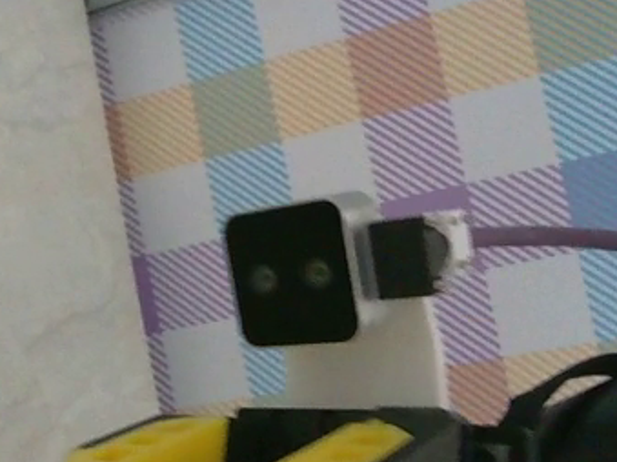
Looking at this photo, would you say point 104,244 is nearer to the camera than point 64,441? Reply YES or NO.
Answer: NO
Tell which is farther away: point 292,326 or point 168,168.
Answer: point 168,168
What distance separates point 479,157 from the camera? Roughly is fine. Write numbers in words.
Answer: twenty-nine inches
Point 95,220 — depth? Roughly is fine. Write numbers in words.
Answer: twenty-six inches
